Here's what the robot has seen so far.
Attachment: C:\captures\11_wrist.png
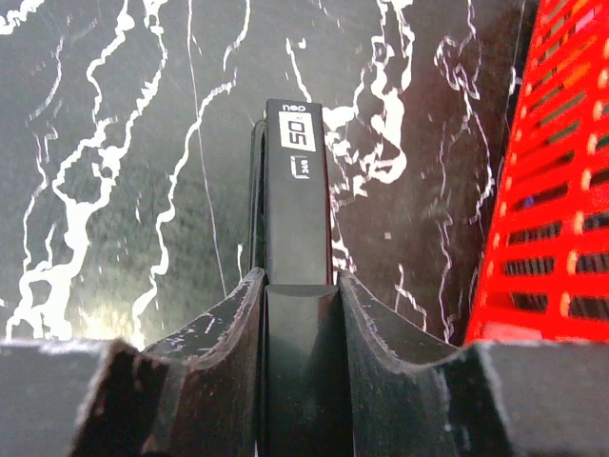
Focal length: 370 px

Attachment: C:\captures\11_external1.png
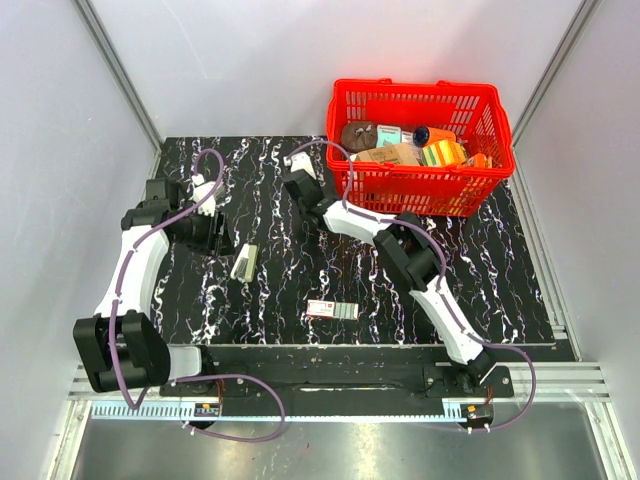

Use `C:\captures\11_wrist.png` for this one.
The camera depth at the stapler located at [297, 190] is 14.2 cm.
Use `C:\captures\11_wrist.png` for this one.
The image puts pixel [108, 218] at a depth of 16.6 cm.
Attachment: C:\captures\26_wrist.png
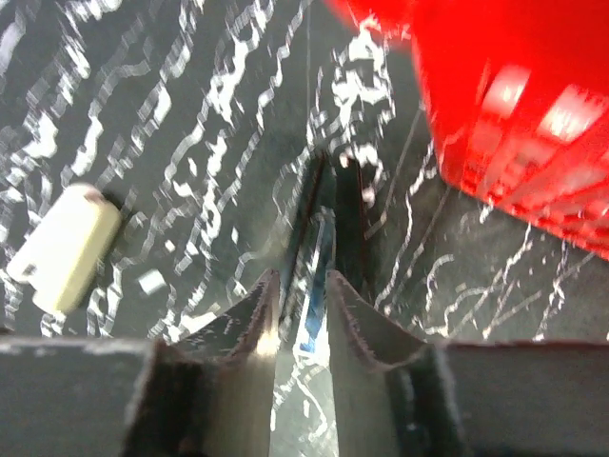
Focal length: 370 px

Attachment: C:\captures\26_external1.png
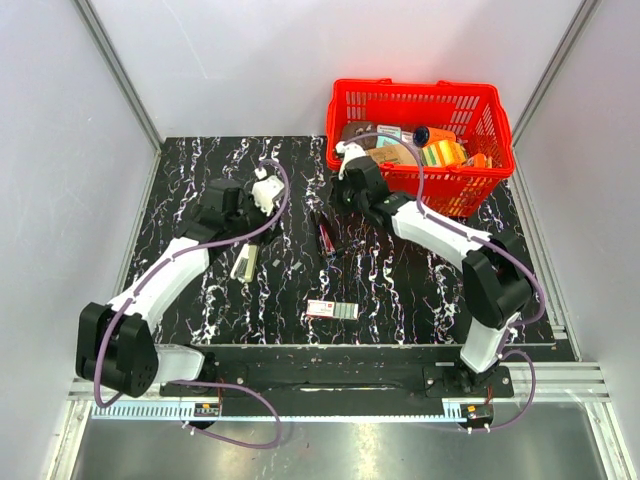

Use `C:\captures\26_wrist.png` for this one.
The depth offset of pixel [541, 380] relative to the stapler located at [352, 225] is -21.8 cm.
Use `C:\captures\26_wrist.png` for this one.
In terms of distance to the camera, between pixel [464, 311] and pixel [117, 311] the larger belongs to pixel [117, 311].
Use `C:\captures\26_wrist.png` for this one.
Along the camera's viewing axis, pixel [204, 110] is 31.1 cm out.
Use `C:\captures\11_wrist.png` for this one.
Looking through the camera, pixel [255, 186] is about 17.8 cm away.
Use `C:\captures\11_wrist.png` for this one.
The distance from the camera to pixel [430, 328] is 18.7 cm.
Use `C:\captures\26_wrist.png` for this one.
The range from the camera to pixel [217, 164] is 30.4 cm.
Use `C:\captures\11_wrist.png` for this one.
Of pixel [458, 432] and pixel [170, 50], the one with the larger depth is pixel [170, 50].
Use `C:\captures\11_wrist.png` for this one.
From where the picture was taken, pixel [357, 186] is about 19.0 cm away.
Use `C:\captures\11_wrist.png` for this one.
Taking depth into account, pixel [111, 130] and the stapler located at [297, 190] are 9.7 cm apart.
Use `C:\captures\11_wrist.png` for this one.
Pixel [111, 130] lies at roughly 17.1 cm from the camera.
